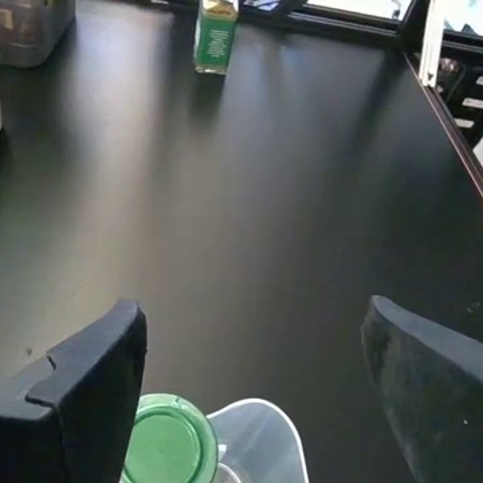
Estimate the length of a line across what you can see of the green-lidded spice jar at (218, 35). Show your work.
Real size ≈ 4.5 cm
Edges: (197, 33), (234, 38)
Size in pixels = √((234 − 197)² + (38 − 33)²) = 37 px
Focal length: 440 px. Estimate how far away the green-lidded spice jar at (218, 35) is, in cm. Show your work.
Depth = focal length × real size ÷ size in pixels = 440 × 4.5 ÷ 37 = 53.5 cm
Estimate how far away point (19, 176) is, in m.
0.39
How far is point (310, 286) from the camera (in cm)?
36.5
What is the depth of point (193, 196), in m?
0.41
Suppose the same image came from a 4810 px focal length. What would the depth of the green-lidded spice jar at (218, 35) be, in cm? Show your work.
Depth = focal length × real size ÷ size in pixels = 4810 × 4.5 ÷ 37 = 585.0 cm
